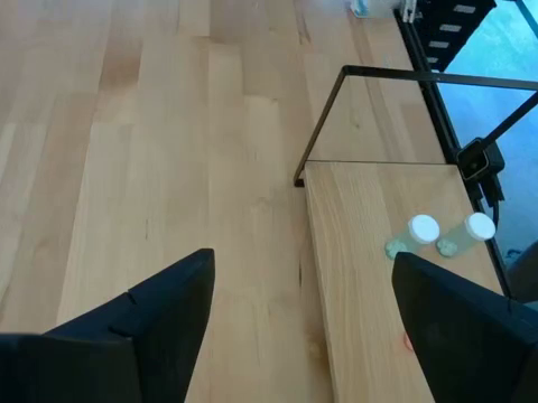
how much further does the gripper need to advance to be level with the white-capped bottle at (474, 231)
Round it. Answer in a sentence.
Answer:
Along the tool axis, the white-capped bottle at (474, 231) sits beyond the tool tip by 8 inches.
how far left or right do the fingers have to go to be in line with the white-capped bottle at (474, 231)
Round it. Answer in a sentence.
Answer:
The sideways correction needed to align the end effector with the white-capped bottle at (474, 231) is 7 inches to the right.
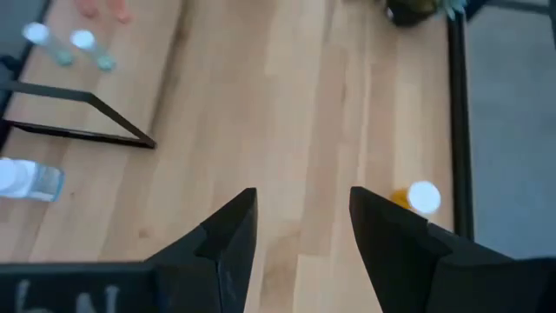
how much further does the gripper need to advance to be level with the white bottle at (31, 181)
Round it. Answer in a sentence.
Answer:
Along the tool axis, the white bottle at (31, 181) sits beyond the tool tip by 9 inches.
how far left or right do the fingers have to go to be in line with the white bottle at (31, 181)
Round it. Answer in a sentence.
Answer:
The sideways correction needed to align the end effector with the white bottle at (31, 181) is 13 inches to the left.
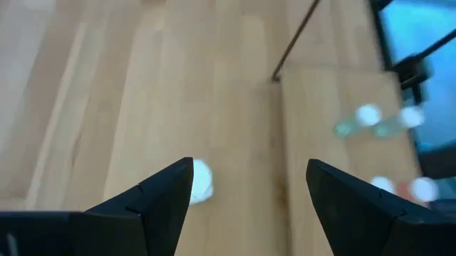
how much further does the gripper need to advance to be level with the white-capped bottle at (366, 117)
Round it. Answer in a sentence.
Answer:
Along the tool axis, the white-capped bottle at (366, 117) sits beyond the tool tip by 7 inches.
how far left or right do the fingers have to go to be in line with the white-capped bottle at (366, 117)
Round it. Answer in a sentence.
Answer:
The sideways correction needed to align the end effector with the white-capped bottle at (366, 117) is 6 inches to the right.
